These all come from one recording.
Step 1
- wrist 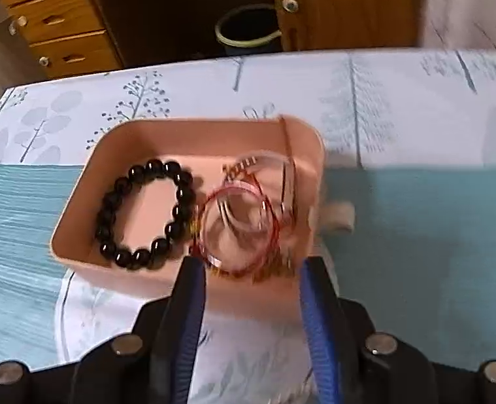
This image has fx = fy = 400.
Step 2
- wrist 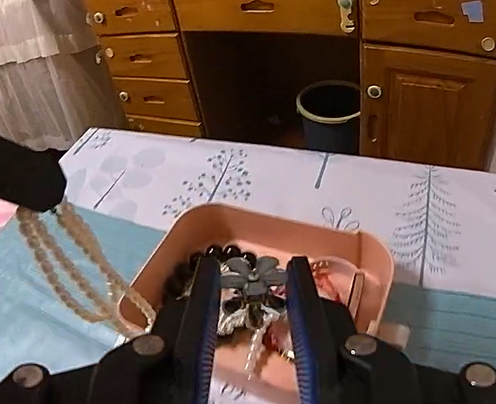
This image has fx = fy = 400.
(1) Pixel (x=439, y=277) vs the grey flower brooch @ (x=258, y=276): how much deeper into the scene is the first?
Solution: About 0.166 m.
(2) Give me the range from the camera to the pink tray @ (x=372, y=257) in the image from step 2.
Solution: About 0.290 m.
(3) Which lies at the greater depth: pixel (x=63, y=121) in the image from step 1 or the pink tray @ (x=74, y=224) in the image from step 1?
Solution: Pixel (x=63, y=121) in the image from step 1.
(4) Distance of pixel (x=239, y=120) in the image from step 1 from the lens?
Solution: About 0.281 m.
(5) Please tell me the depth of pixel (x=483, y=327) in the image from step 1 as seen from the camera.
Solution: About 0.212 m.
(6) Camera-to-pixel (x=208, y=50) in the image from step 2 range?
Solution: About 1.147 m.
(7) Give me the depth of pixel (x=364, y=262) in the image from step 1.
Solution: About 0.255 m.
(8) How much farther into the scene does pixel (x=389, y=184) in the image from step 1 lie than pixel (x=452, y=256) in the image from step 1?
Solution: About 0.041 m.
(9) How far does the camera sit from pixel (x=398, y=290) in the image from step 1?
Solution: About 0.239 m.
